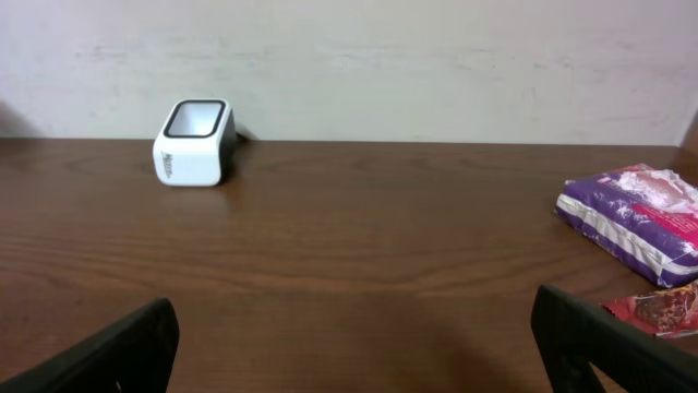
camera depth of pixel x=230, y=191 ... 47.0 cm
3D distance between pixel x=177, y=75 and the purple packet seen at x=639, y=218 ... 63.7 cm
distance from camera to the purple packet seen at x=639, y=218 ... 33.8 cm
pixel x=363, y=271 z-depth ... 34.3 cm
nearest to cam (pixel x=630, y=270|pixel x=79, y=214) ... Pixel x=630, y=270
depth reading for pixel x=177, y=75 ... 56.6 cm
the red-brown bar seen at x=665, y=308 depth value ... 28.0 cm
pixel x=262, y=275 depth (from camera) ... 33.8 cm
